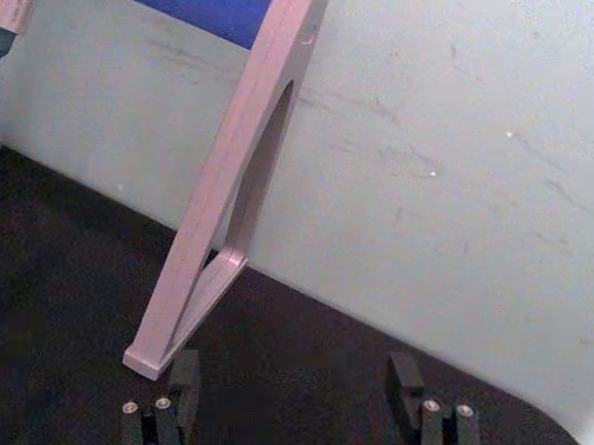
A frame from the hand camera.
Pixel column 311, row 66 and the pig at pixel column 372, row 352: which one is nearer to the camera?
Pig not found.
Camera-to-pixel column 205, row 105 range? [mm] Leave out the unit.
414
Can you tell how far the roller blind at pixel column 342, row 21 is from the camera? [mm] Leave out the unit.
Not visible.
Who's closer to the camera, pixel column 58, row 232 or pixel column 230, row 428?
pixel column 230, row 428
